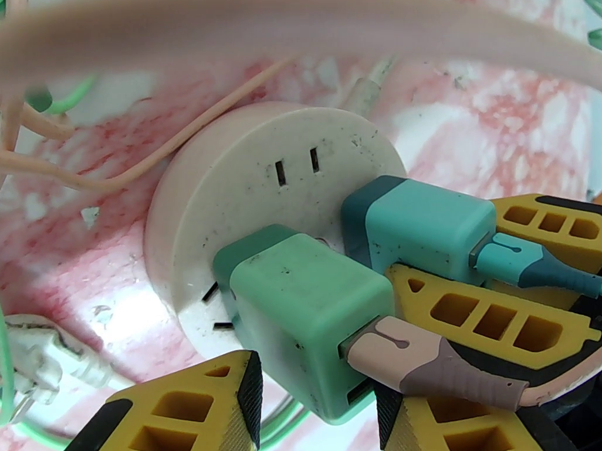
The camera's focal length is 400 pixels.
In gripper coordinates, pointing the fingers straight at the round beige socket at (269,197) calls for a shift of 7mm left and 23mm up.
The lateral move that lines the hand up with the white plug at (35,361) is 77mm left.
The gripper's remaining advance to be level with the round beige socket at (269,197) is 39mm.
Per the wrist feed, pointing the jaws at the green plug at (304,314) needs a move up.
